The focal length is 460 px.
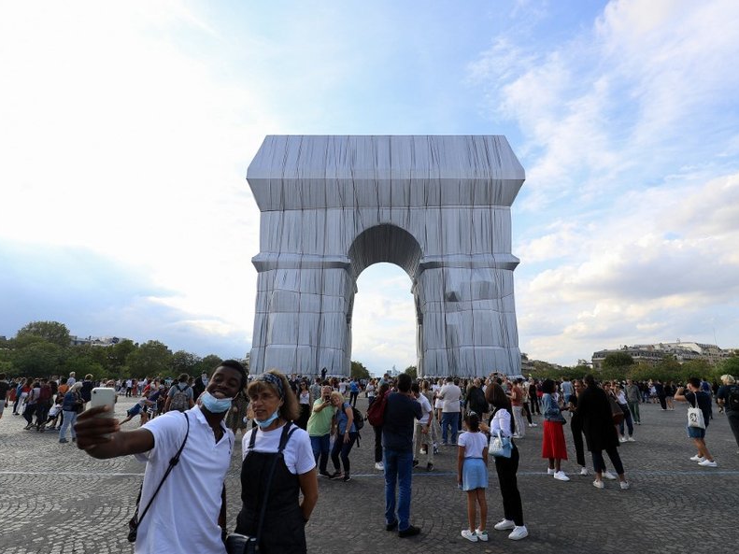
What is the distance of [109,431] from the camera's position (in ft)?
5.39

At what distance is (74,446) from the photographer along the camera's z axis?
9662mm

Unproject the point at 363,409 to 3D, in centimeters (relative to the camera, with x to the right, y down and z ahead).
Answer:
(-21, 531, 1859)

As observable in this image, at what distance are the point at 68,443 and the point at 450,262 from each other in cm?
1916

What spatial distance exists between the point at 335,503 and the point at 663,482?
4.42 metres

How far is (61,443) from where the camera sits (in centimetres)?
1012

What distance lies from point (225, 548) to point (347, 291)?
24.2 meters

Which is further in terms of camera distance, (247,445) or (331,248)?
(331,248)

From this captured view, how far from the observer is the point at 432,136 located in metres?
27.7

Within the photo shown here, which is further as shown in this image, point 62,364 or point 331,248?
point 62,364

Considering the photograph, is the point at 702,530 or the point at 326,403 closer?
the point at 702,530

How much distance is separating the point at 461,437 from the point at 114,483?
500 centimetres

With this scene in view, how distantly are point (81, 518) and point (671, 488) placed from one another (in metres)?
6.92

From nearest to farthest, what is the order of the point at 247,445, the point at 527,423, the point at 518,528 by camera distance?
the point at 247,445
the point at 518,528
the point at 527,423

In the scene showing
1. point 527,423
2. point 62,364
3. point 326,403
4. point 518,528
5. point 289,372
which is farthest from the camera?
point 62,364

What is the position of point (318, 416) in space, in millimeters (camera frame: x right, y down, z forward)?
(-690, 1881, 6285)

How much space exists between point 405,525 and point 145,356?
60101 mm

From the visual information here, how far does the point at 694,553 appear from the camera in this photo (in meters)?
3.83

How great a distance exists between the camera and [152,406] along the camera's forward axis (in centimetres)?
1189

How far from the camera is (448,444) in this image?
956 cm

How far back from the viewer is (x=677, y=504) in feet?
17.1

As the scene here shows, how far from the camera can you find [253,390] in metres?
2.37

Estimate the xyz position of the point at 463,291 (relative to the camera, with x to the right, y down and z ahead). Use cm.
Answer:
(506, 74, 2470)
